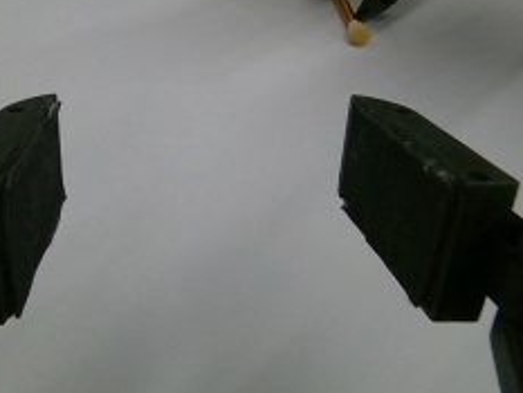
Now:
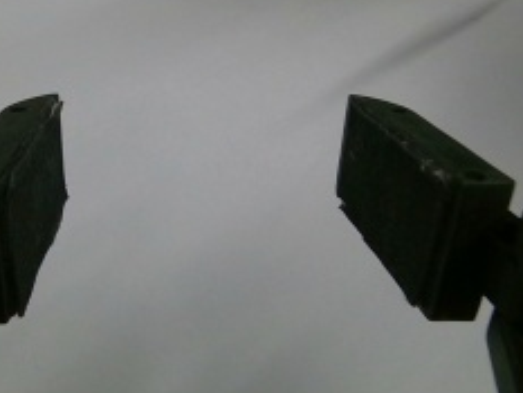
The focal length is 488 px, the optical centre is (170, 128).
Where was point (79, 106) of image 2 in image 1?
[77, 107]
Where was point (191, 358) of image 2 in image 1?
[192, 360]
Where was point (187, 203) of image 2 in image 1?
[187, 203]
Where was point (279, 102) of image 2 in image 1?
[279, 101]
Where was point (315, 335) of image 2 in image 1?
[317, 336]
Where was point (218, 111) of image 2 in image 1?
[218, 110]
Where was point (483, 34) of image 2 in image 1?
[483, 33]
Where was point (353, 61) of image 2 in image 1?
[353, 60]
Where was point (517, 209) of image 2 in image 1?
[521, 210]
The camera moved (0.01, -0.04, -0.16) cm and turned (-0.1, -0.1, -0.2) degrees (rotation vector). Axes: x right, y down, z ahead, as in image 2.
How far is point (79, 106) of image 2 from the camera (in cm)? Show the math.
Match in image 1: (77, 107)
Lens distortion: small
Corrected for the turn = (77, 107) rotated by (0.1, 0.1, 0.2) degrees = (78, 106)
Shift in x = 78 - 79 = -1 px, too small to triangulate
Depth by eye ≈ 24.6 cm
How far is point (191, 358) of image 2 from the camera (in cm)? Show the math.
Match in image 1: (192, 360)
Lens distortion: small
Corrected for the turn = (192, 360) rotated by (0.1, 0.1, 0.2) degrees = (192, 359)
Shift in x = 192 - 191 = 1 px, too small to triangulate
Depth by eye ≈ 16.1 cm
